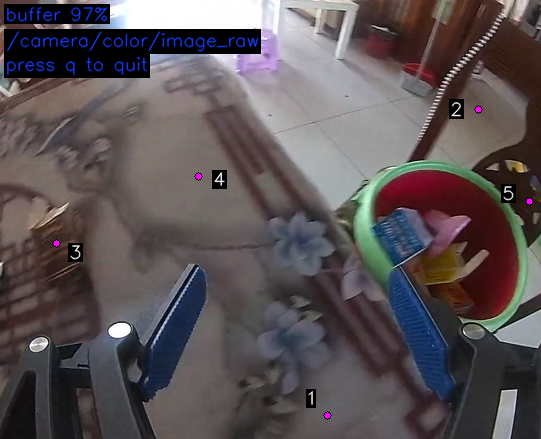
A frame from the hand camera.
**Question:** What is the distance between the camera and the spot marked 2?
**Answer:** ~1763 millimetres.

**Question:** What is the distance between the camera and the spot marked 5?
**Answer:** ~339 millimetres.

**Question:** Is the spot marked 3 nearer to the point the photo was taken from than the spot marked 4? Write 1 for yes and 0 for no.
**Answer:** 1

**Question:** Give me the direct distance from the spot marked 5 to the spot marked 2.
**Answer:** ~1972 millimetres.

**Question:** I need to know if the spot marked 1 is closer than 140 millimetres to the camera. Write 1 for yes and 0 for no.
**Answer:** 0

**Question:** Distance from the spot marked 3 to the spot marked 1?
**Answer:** ~270 millimetres.

